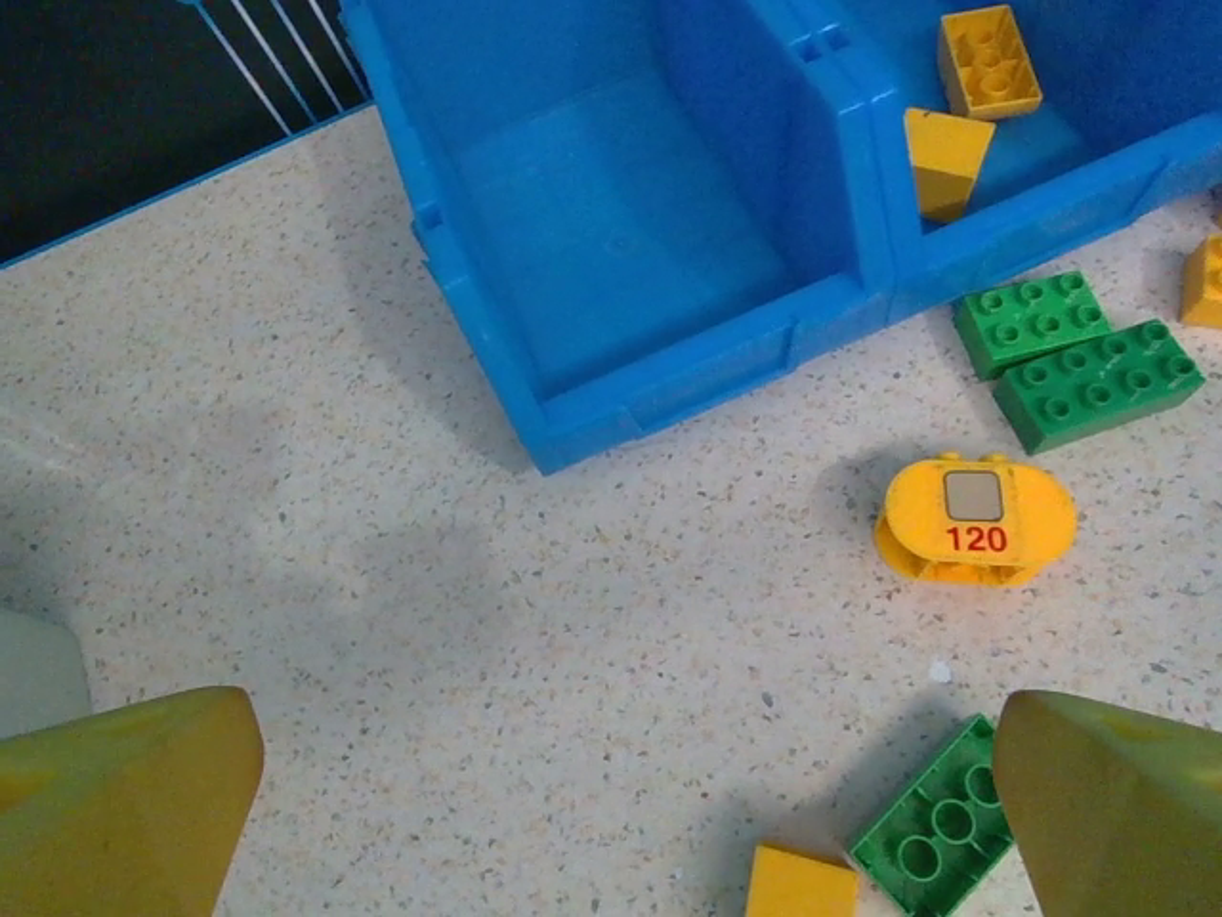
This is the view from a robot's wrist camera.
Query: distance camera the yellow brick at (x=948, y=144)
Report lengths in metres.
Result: 0.320 m
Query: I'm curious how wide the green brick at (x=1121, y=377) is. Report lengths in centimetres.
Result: 3.4 cm
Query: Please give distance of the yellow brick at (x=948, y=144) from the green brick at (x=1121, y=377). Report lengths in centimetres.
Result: 12.2 cm
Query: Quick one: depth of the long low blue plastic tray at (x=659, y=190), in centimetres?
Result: 38.1 cm
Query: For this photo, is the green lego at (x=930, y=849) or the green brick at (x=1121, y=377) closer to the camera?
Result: the green lego
